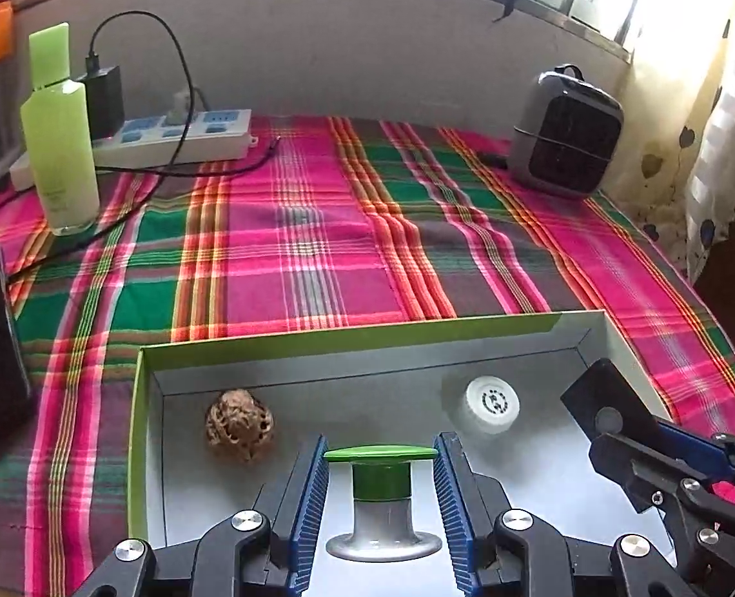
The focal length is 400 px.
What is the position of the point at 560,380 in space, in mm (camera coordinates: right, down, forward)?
(111, 45, 206)

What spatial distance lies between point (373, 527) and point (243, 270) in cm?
17.2

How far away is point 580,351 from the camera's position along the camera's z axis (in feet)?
0.725

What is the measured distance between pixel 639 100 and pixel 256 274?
0.699m

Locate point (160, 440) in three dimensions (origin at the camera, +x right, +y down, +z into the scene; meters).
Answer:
(-0.088, 0.058, 0.144)

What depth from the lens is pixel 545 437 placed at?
17.8 cm

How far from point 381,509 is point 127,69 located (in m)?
0.551

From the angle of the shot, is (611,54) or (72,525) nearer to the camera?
(72,525)

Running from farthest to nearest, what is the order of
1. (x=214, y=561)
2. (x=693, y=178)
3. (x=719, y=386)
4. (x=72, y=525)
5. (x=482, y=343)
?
(x=693, y=178) → (x=719, y=386) → (x=482, y=343) → (x=72, y=525) → (x=214, y=561)

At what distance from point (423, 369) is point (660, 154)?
66.7 cm

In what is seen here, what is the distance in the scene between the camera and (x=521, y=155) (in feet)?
1.224

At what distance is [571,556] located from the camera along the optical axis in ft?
0.201

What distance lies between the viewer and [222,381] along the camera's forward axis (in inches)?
6.49

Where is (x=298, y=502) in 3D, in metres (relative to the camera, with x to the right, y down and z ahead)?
(-0.016, 0.046, 0.080)

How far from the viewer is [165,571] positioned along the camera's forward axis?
59 mm

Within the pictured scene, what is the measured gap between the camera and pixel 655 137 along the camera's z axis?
0.519m

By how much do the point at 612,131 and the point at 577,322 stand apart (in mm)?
271

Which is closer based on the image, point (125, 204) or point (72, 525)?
point (72, 525)

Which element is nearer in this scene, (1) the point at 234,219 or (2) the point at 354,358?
(2) the point at 354,358

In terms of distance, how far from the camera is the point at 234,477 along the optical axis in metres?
0.142

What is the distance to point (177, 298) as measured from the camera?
0.204 metres

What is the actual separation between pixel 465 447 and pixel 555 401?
65 mm

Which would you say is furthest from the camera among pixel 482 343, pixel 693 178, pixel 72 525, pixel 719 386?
pixel 693 178
